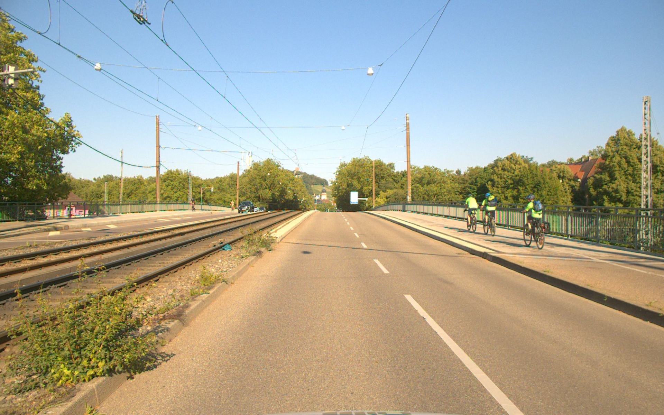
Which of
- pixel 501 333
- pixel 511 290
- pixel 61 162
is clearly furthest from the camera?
pixel 61 162

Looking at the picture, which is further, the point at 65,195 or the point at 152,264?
the point at 65,195

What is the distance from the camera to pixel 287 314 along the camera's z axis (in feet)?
25.7

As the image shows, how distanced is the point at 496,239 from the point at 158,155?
183 ft

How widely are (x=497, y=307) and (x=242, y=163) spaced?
61867mm

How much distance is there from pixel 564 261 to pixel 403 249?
5963 mm

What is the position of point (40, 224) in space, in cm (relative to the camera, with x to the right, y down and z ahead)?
(-1852, 119, 3488)

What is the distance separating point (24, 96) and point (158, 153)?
35010 mm

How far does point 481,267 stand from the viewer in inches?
546

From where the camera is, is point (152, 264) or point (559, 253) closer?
point (152, 264)

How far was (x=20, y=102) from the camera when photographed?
35.3 meters

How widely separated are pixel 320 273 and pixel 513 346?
6640 mm

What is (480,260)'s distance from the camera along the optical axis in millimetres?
15569

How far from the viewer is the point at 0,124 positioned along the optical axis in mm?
35206

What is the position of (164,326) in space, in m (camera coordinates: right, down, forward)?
(-1.96, 1.32, 6.31)

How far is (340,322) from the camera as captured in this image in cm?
737

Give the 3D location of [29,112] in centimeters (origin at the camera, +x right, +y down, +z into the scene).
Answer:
(-1974, -562, 3581)

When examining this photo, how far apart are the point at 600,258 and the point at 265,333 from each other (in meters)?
10.6

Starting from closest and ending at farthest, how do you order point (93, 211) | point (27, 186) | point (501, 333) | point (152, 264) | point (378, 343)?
point (378, 343) → point (501, 333) → point (152, 264) → point (27, 186) → point (93, 211)

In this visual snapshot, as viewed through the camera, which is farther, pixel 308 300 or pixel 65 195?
pixel 65 195

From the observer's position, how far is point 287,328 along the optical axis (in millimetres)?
6946

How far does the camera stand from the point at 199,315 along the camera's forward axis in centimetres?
768

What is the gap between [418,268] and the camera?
13.4 meters
